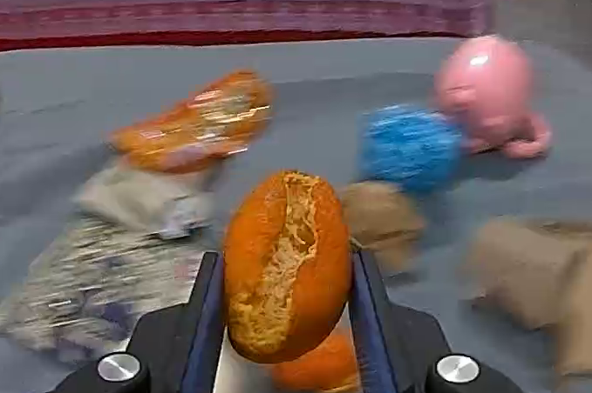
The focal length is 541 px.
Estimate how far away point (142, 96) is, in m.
0.45
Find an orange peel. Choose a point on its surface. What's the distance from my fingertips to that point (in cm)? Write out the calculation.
Where the fingertips would meet: at (283, 276), depth ≈ 13.1 cm
Orange peel: at (287, 271), depth ≈ 10.5 cm
Ahead = object depth − fingertip depth = 10.5 − 13.1 = -2.6 cm
Right of the fingertips ≈ 0.1 cm
Down from the fingertips ≈ -0.8 cm
Distance = √(ahead² + right² + down²) = √((-2.6)² + 0.1² + (-0.8)²) = 2.7 cm
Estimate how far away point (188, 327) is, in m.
0.09
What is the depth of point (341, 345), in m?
0.23
